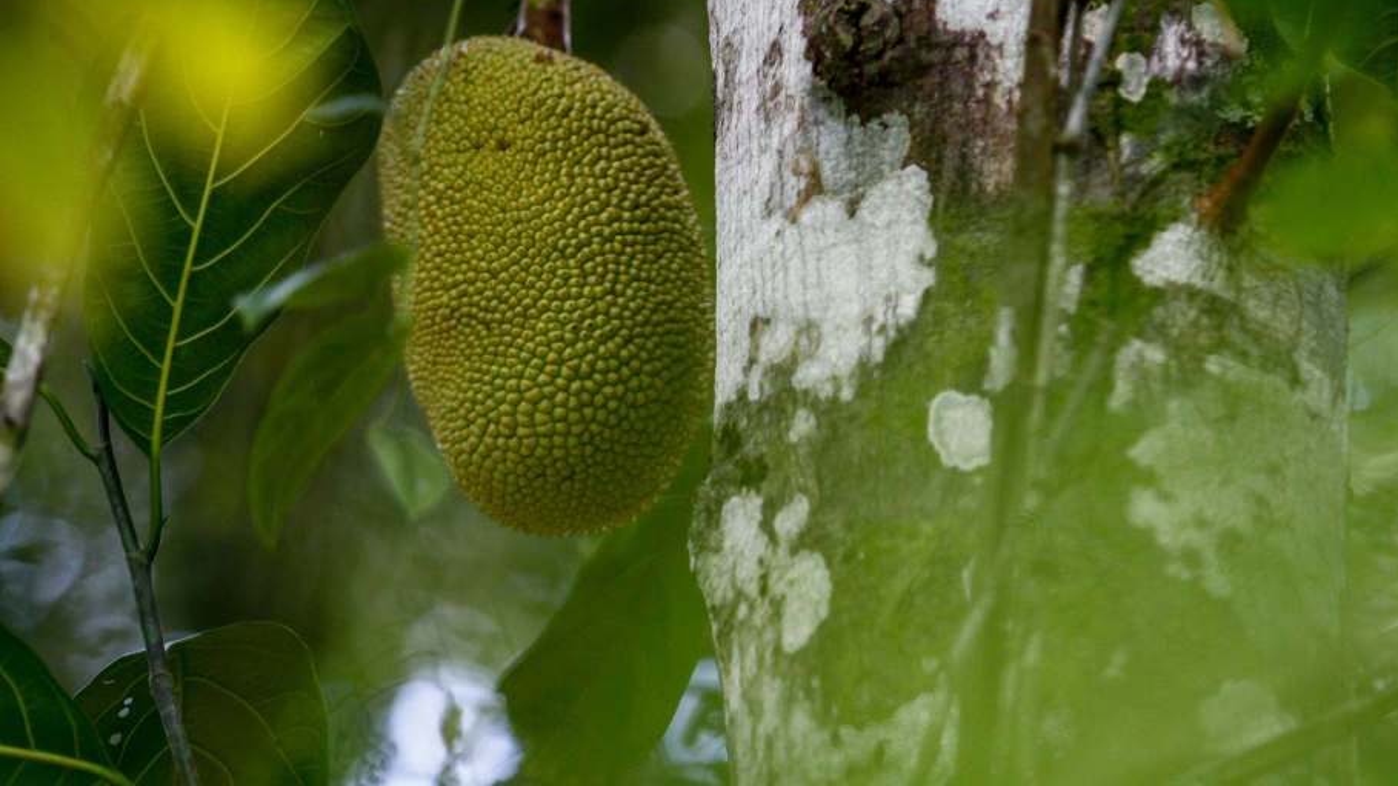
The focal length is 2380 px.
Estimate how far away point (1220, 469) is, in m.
1.015
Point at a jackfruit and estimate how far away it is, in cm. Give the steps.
Pixel: (548, 282)
Edges: (491, 37), (600, 526)
Apparent size = √((600 - 491)² + (526 - 37)²) = 501 px
True size ≈ 30.8 cm
Depth = focal length × true size / apparent size = 2380 × 30.8 / 501 = 146.3 cm
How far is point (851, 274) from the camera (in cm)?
109.2
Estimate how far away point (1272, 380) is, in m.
1.034
